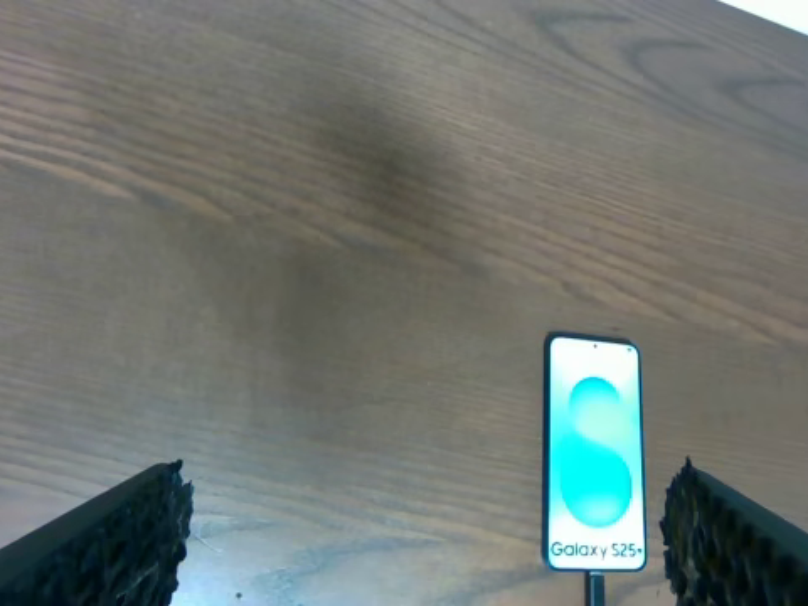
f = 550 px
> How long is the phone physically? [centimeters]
15.8
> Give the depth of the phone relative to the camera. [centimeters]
38.4
